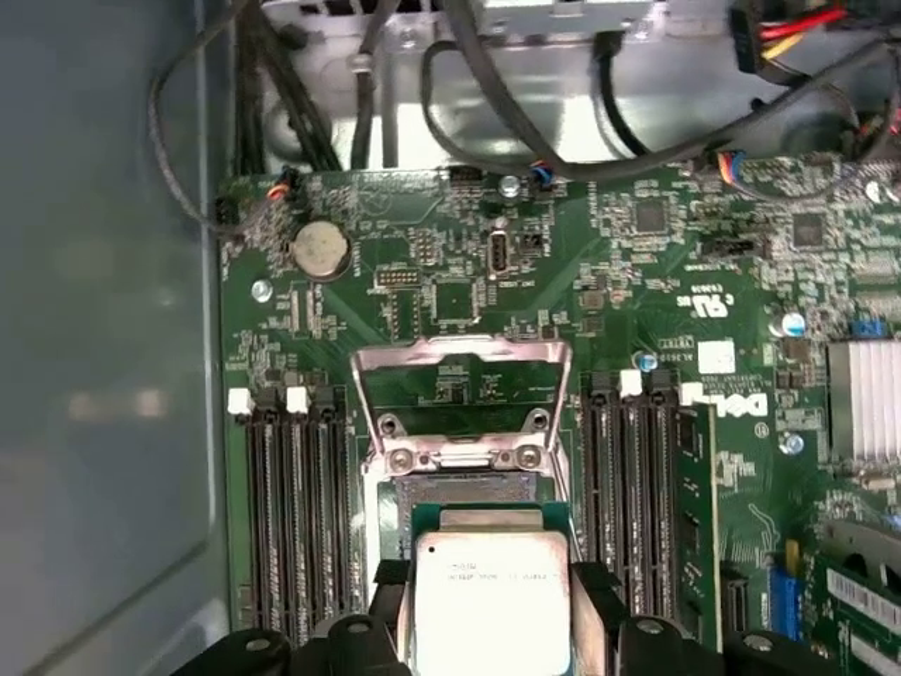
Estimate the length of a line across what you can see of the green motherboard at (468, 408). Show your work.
True size ~ 21.7 cm
Endpoints: (229, 411), (829, 405)
Size in pixels = sqrt((829 - 229)**2 + (411 - 405)**2) = 600 px
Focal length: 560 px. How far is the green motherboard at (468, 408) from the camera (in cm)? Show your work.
Depth = focal length * true size / size in pixels = 560 * 21.7 / 600 = 20.3 cm
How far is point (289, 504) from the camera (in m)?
0.204
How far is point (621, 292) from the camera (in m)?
0.206
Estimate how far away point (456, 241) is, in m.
0.208
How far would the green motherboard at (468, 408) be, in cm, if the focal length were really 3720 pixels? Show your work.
Depth = focal length * true size / size in pixels = 3720 * 21.7 / 600 = 134.5 cm
